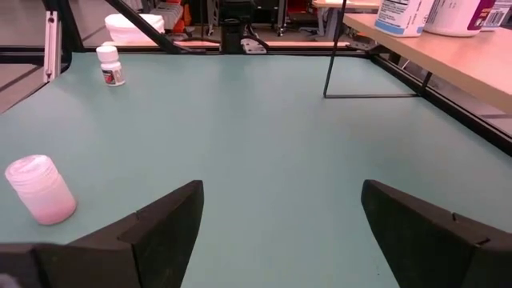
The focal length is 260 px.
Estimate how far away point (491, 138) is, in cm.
38.3
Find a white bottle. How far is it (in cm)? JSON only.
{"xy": [106, 51], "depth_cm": 46.0}
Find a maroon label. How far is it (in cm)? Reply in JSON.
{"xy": [477, 24], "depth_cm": 29.2}
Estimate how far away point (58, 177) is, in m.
0.23
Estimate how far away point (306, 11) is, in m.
3.50
